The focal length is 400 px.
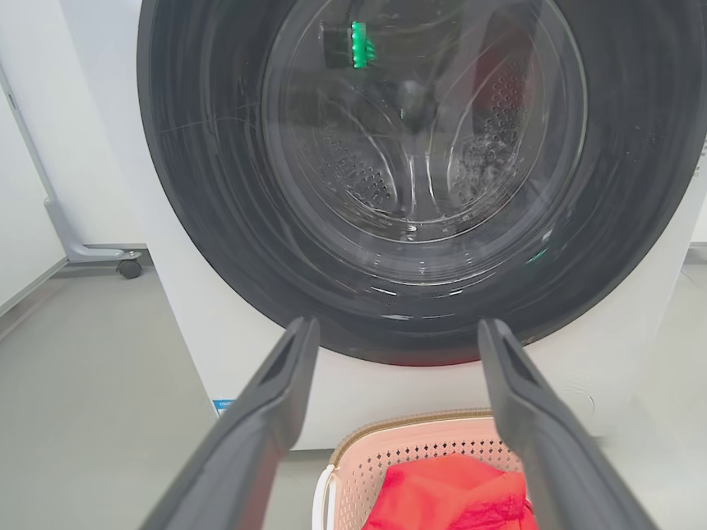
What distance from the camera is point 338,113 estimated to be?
0.380 meters

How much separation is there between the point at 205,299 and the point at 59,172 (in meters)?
0.774

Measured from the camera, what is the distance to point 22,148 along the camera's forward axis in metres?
0.934

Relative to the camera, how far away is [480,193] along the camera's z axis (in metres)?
0.406

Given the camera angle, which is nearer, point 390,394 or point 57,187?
point 390,394

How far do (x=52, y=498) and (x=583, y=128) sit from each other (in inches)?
31.14

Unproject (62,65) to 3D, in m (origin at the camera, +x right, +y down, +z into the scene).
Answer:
(-0.572, -0.395, 0.844)

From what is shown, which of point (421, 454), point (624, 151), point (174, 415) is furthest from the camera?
point (174, 415)

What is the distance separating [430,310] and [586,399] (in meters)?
0.272

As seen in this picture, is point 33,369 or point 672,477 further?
point 33,369

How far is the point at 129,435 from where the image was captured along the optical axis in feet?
2.172

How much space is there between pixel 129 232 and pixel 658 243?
1.096 metres

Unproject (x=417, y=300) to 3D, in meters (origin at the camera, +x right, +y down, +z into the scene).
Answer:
(0.065, 0.038, 0.407)

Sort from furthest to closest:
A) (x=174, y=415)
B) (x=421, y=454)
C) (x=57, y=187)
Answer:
(x=57, y=187) > (x=174, y=415) > (x=421, y=454)

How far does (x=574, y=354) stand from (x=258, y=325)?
14.51 inches

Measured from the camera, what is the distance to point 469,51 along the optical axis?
13.36 inches

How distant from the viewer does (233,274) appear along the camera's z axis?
0.403 metres

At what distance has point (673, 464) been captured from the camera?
505 mm

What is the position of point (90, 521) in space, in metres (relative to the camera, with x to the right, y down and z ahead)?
(-0.336, 0.329, 0.545)

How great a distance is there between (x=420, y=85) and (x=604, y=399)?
17.73 inches

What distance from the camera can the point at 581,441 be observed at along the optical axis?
60mm

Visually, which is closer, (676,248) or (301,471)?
(676,248)

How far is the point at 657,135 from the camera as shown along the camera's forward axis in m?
0.296
